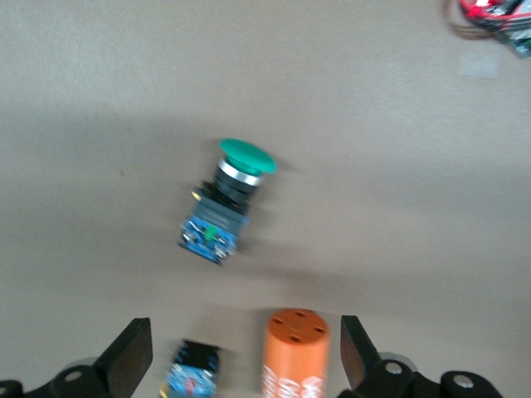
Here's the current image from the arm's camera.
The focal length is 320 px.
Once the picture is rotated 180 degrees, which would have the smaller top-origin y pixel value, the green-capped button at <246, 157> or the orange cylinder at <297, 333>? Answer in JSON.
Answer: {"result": "the orange cylinder"}
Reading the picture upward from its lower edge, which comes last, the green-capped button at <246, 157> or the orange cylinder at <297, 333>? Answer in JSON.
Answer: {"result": "the green-capped button"}
